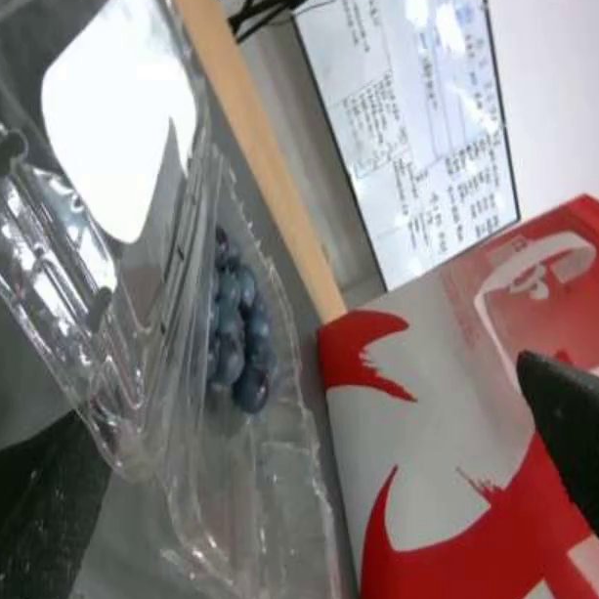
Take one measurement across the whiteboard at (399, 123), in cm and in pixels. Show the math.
Actual size ≈ 89.9 cm
Edge pixels: (338, 144), (499, 90)
Size in pixels = √((499 − 338)² + (144 − 90)²) = 170 px
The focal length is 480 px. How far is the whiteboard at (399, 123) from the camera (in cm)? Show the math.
Distance from the camera = focal length × actual size / size in pixels = 480 × 89.9 / 170 = 253.8 cm
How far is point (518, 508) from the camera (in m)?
0.34
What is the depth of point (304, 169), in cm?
312.1
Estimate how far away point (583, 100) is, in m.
2.65
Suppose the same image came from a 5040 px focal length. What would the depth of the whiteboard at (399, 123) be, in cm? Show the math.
Distance from the camera = focal length × actual size / size in pixels = 5040 × 89.9 / 170 = 2665.3 cm
